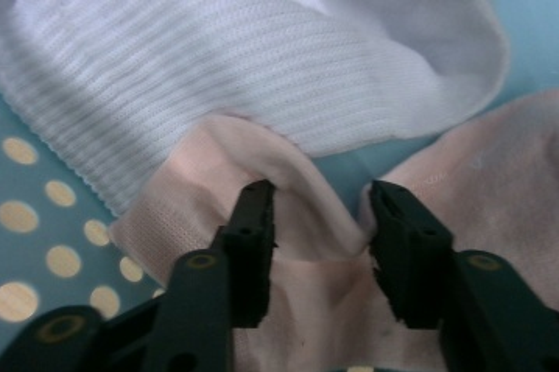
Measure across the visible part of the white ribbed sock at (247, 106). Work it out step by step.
True size ≈ 13.1 cm
Edges: (11, 106), (481, 106)
Size in pixels = 481 − 11 = 470 px
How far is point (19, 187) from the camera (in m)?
0.09
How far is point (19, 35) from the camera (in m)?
0.09
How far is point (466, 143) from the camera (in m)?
0.10
